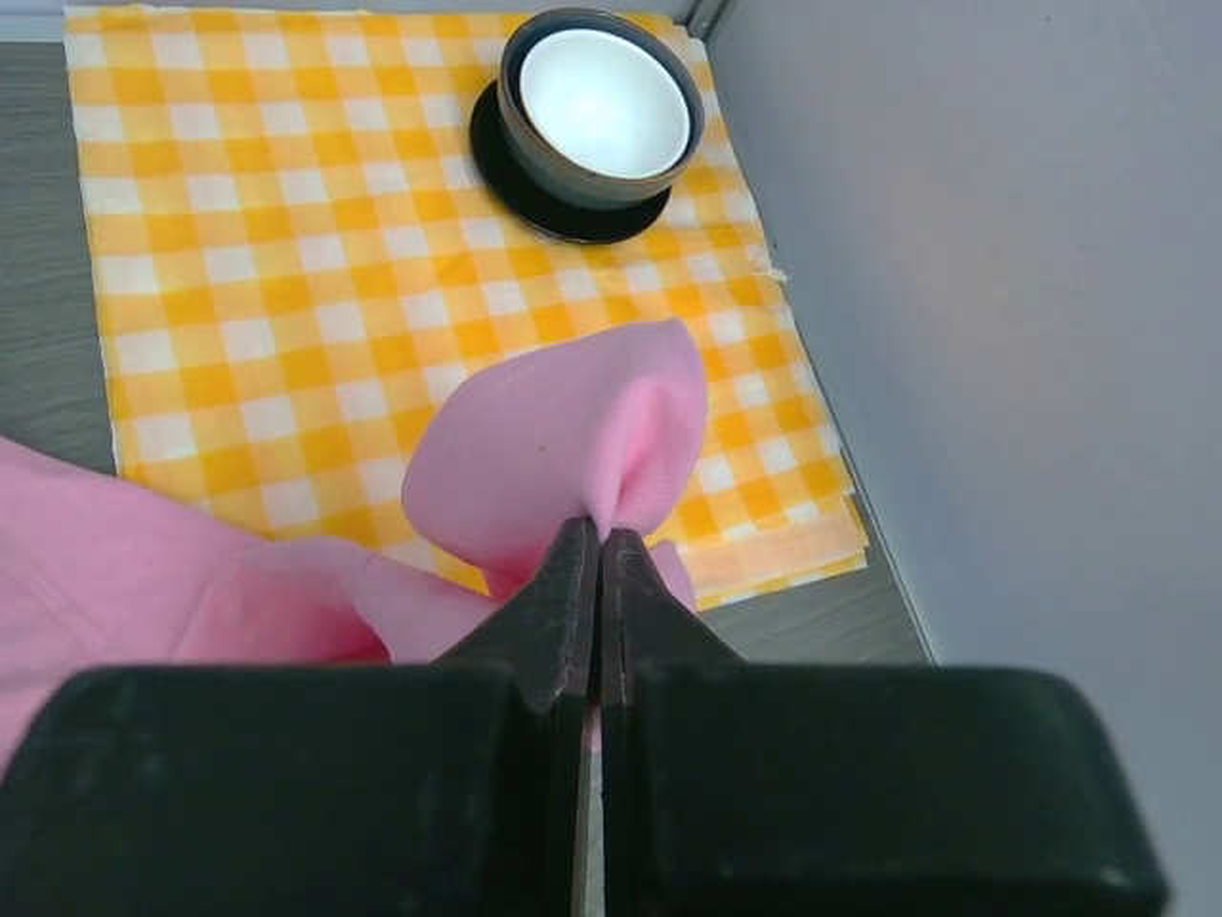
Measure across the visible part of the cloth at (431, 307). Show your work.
True size ≈ 44.6 cm
Endpoints: (97, 302), (789, 313)
Apparent size = √((789 - 97)² + (313 - 302)²) = 692 px
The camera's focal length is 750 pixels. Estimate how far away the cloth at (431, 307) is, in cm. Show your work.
Distance from the camera = focal length · true size / apparent size = 750 · 44.6 / 692 = 48.3 cm
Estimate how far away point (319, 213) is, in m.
0.468
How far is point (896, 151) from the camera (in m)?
0.506
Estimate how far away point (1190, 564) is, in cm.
40.3
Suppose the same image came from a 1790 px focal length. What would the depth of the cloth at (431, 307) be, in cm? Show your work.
Distance from the camera = focal length · true size / apparent size = 1790 · 44.6 / 692 = 115.4 cm
